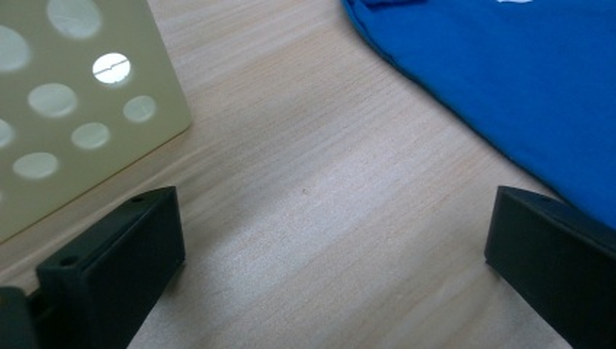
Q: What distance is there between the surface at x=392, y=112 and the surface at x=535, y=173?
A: ~5.4 cm
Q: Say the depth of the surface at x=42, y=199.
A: ~9.4 cm
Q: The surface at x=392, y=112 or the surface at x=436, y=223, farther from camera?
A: The surface at x=392, y=112
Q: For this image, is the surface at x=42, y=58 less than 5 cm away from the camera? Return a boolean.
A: False
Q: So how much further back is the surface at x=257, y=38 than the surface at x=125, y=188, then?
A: ~3.4 cm
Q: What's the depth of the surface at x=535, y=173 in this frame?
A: ~10.9 cm
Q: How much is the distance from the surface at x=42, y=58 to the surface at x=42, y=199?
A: ~4.7 cm
